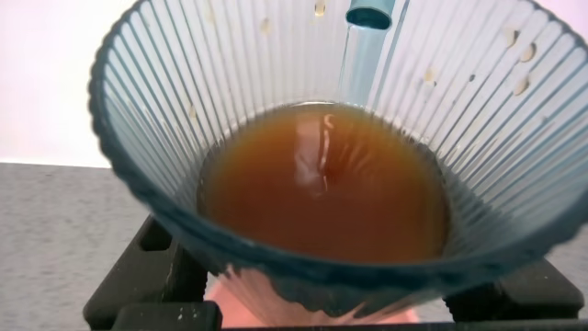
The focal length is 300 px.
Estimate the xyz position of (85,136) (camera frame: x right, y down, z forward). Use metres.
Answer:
(-0.236, -0.032, 0.343)

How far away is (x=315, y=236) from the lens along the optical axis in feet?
0.363

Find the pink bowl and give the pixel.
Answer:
(230, 308)

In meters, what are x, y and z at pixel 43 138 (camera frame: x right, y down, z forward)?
(-0.293, -0.031, 0.352)

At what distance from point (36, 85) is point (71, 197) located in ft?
0.436

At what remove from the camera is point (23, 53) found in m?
0.269

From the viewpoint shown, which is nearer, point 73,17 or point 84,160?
point 73,17

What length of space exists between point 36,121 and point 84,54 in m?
0.133

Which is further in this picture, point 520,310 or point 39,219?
point 39,219

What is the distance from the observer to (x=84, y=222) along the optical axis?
13.03 inches

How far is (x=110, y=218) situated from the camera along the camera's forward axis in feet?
1.092

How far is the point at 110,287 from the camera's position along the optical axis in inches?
2.63

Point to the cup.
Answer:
(138, 138)

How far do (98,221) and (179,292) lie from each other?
1.053 feet

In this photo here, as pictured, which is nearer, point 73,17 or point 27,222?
point 73,17

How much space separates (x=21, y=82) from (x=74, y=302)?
0.222m

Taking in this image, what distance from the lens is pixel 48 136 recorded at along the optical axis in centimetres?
34.8

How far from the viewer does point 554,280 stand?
6.7 centimetres

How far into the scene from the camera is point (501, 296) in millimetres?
67
